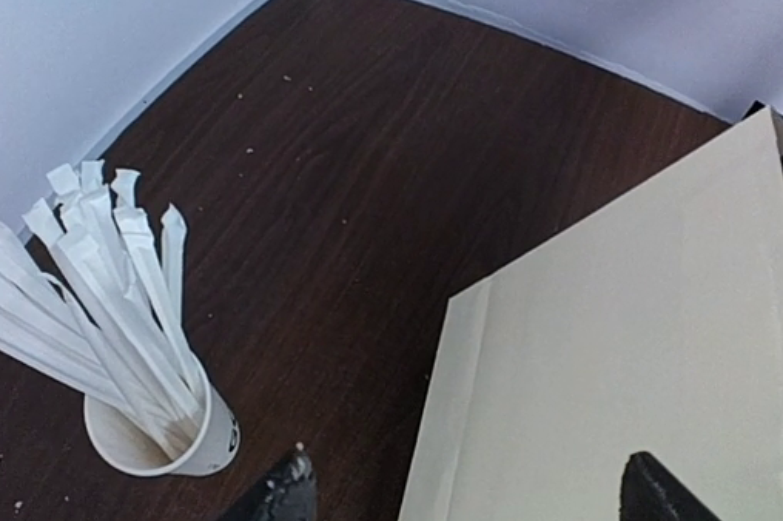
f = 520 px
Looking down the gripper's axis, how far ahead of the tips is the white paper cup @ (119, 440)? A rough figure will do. ~0.11 m
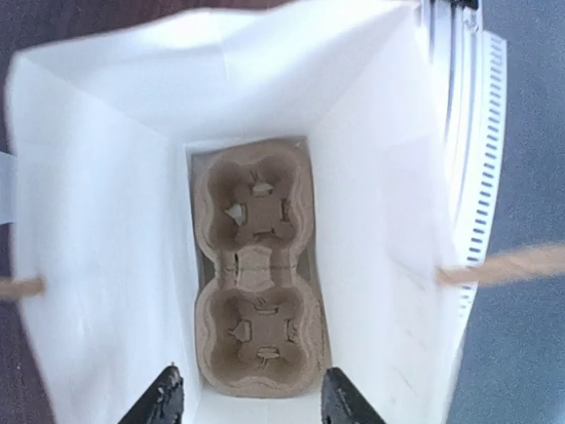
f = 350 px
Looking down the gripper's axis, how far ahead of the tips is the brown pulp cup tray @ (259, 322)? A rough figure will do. ~0.17 m
